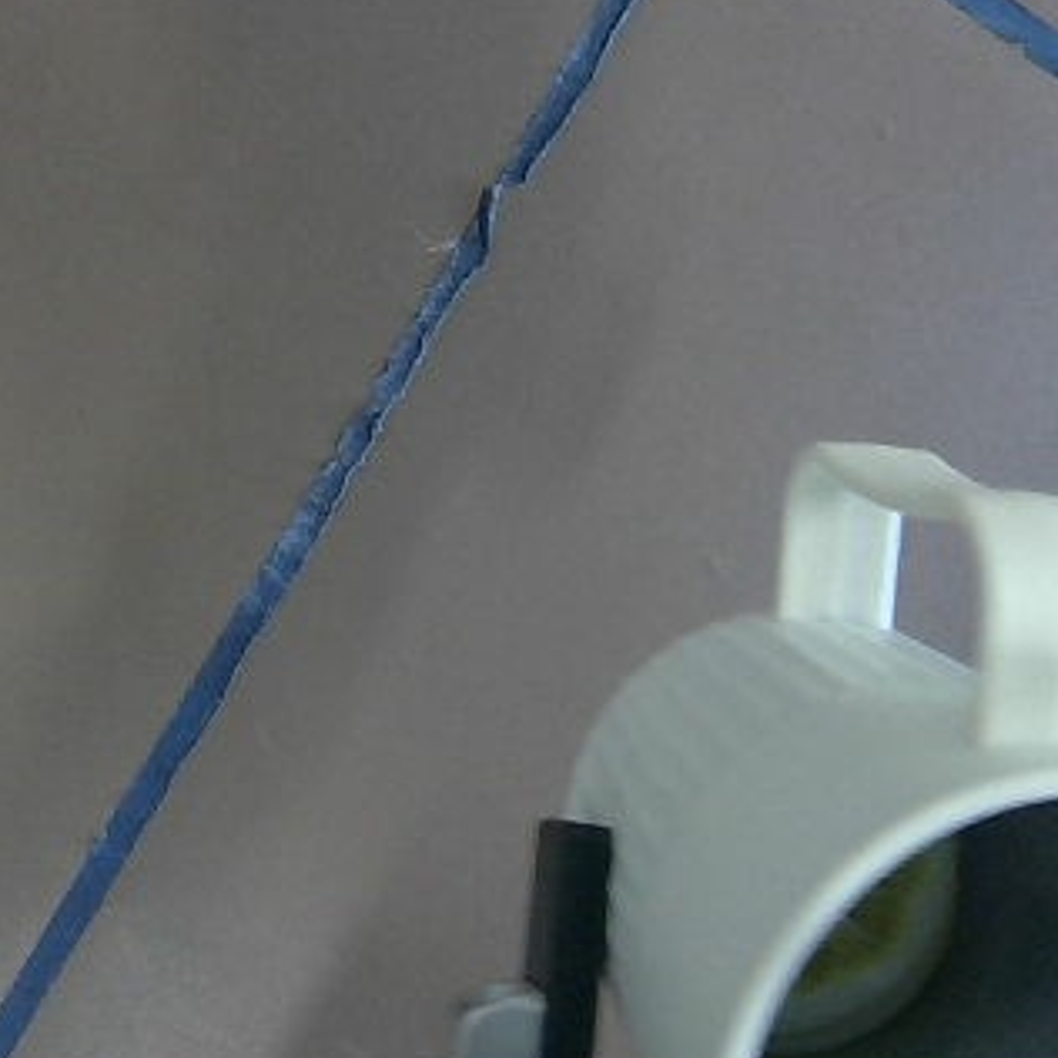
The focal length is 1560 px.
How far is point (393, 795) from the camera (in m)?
0.43
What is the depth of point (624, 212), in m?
0.40
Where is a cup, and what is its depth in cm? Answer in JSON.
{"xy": [798, 798], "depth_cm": 18.6}
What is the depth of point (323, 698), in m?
0.42
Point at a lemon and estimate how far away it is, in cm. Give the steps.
Location: (895, 932)
Edge pixels: (784, 1053), (955, 882)
Size in the image = √((955 − 784)² + (1053 − 882)²) = 242 px
Physical size ≈ 3.8 cm
Depth = focal length × physical size ÷ size in the image = 1560 × 3.8 ÷ 242 = 24.5 cm
